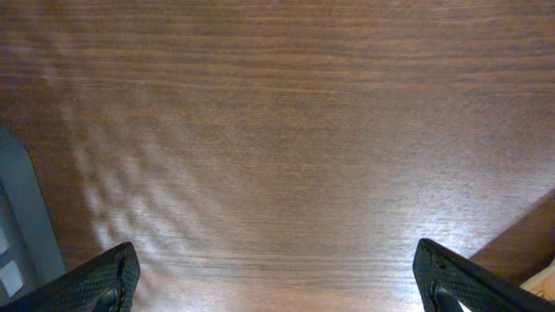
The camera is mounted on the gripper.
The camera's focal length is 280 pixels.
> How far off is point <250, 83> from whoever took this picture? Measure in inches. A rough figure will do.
8 in.
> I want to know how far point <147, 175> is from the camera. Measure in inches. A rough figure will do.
9 in.
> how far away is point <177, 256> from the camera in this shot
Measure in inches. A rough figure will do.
10 in.
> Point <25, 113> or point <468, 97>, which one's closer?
Point <468, 97>.
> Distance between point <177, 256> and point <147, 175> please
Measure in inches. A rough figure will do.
3 in.
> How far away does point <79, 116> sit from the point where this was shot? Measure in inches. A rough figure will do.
9 in.
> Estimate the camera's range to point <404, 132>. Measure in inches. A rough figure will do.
7 in.
